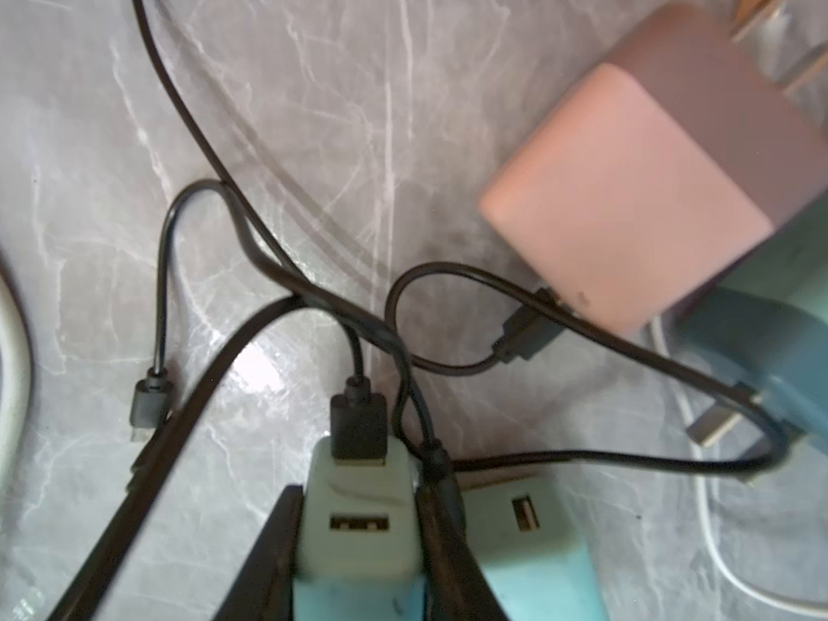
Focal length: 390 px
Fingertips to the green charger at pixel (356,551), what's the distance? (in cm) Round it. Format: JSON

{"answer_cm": 2}

